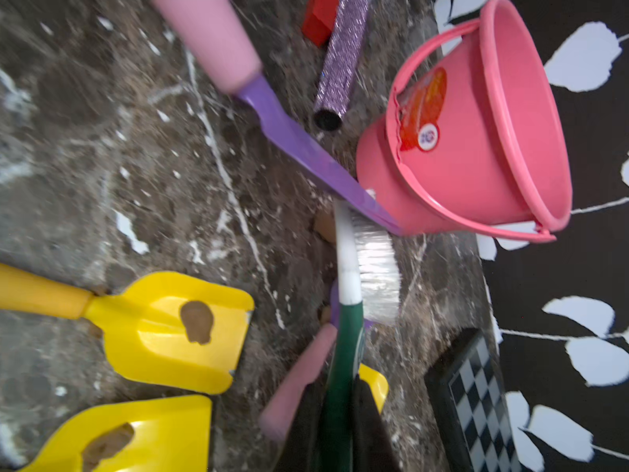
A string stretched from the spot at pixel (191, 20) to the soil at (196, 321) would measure 18 cm.
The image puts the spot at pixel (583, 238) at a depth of 42 cm.
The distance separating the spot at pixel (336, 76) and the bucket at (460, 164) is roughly 17 cm.
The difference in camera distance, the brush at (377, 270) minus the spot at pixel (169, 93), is -11 cm.
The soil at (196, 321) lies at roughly 20 cm from the camera.
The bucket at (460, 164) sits 23 cm from the camera.
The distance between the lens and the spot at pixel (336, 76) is 30 cm.
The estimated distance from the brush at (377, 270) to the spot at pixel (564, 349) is 57 cm.
